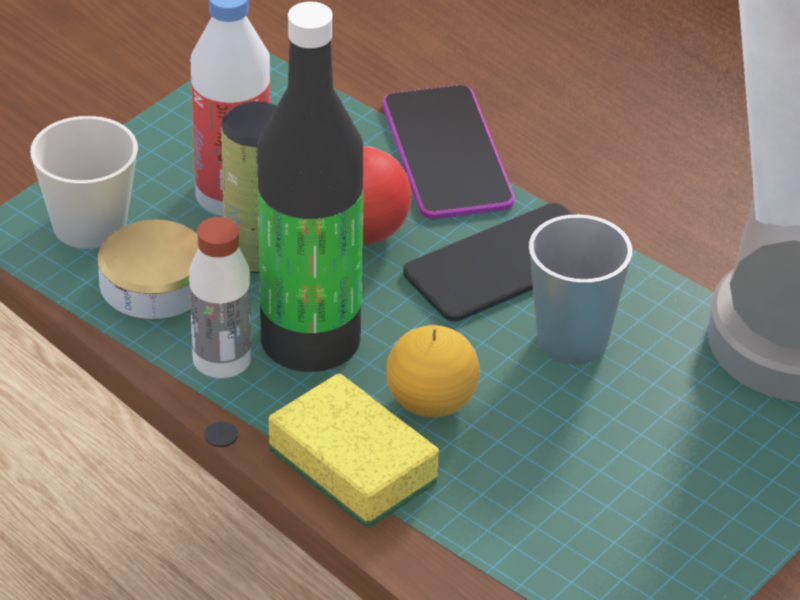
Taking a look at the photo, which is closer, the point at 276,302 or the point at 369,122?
the point at 276,302

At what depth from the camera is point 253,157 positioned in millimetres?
2031

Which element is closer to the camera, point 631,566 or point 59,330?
point 631,566

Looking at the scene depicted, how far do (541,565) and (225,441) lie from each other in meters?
0.25

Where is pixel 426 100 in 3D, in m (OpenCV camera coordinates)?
(0.022, -0.166, 2.267)

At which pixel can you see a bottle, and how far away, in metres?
(310, 210), 1.926 metres

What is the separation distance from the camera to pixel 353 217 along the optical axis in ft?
6.40

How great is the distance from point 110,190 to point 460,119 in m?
0.32

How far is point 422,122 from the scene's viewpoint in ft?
7.36

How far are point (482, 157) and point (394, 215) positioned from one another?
139 millimetres

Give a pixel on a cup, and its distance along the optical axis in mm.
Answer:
(577, 285), 1976 mm

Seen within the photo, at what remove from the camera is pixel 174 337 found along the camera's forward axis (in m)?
2.06

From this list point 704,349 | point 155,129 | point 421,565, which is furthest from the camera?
point 155,129

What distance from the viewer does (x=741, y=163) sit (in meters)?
2.23

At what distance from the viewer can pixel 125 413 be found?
3.10 metres

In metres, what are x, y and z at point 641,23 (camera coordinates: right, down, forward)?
(0.211, -0.241, 2.368)

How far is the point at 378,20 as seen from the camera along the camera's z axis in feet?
7.75

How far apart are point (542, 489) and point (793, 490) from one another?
0.18 metres

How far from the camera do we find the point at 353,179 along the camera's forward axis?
1928 millimetres
